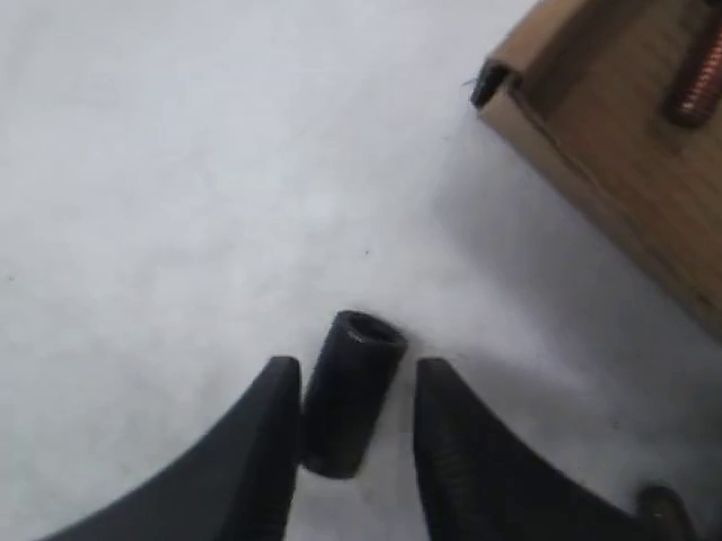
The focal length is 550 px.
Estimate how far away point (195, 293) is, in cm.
13.6
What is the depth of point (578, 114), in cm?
12.5
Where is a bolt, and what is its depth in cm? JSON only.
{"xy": [700, 73], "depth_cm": 11.5}
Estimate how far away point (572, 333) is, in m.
0.130
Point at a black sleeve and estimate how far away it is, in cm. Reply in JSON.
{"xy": [348, 395], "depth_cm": 11.8}
